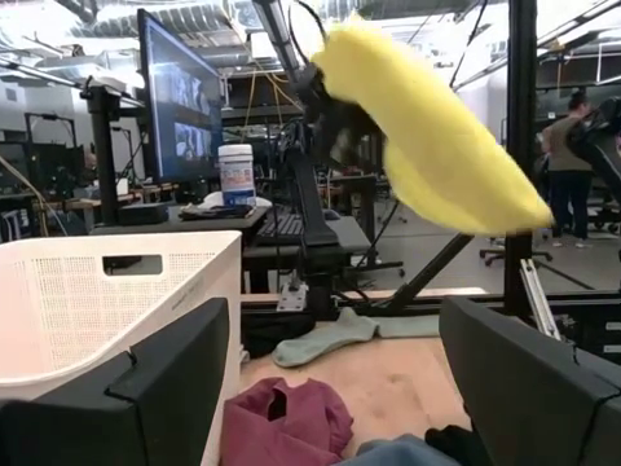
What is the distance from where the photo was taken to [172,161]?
1.135 meters

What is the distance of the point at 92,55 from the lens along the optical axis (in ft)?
16.771

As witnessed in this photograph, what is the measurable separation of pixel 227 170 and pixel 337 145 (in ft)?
2.833

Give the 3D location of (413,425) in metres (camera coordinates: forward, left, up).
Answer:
(0.473, -0.115, -0.216)

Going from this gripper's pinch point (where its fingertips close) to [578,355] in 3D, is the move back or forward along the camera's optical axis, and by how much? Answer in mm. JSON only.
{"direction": "back", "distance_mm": 37}

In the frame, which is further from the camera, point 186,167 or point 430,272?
point 186,167

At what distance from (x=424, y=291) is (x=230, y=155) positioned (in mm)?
744

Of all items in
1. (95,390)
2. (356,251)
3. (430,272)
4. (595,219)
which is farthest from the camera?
(595,219)

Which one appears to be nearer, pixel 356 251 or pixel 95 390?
pixel 95 390

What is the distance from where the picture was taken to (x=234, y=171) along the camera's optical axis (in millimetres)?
1315

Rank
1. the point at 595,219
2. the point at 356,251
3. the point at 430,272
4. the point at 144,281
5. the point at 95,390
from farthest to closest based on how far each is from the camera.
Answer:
the point at 595,219, the point at 356,251, the point at 430,272, the point at 144,281, the point at 95,390

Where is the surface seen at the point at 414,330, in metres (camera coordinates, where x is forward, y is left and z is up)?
(0.721, -0.177, -0.167)

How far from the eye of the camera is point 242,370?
614mm

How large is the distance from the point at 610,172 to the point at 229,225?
33.27 inches

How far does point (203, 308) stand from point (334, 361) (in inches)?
22.25

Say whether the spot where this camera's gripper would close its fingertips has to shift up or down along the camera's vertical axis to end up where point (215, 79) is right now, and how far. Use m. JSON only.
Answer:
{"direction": "up", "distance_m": 0.613}

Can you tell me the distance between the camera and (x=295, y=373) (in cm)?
59.8

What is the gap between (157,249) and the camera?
52.0 centimetres

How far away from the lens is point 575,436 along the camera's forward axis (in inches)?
2.48

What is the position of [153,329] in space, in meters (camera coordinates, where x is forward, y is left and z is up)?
(0.237, 0.091, -0.056)

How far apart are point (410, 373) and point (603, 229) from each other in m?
5.702

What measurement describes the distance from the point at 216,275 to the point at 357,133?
247mm

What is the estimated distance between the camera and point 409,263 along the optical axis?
14.065 feet

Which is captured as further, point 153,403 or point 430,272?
point 430,272

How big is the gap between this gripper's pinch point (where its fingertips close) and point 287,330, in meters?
0.617

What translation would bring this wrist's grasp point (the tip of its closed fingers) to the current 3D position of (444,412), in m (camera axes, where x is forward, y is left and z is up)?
(0.384, -0.151, -0.190)

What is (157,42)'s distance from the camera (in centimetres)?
105.5
